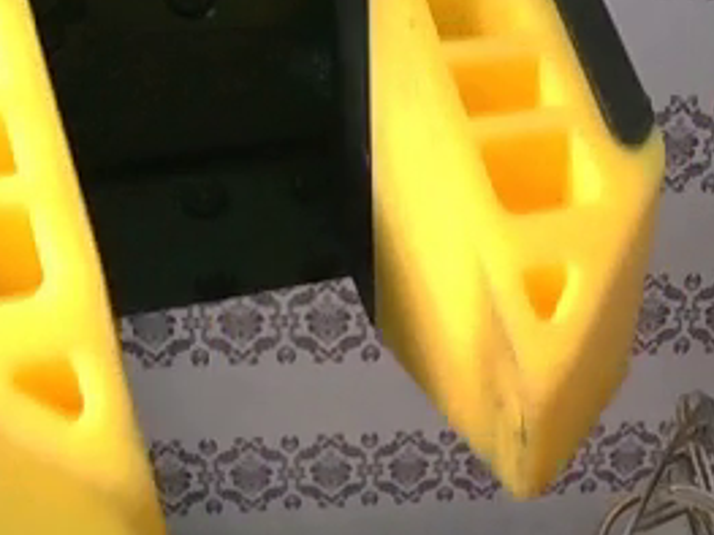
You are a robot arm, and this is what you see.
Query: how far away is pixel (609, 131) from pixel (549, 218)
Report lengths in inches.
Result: 0.6 in
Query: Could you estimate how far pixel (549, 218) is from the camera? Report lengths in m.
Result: It's roughly 0.109 m from the lens.
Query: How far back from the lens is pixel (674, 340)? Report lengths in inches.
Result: Estimated at 31.5 in.
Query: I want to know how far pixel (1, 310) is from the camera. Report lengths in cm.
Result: Roughly 9.8 cm from the viewpoint.
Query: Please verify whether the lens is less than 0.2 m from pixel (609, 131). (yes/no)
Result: Yes
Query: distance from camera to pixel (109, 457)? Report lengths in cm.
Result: Around 9.1 cm.
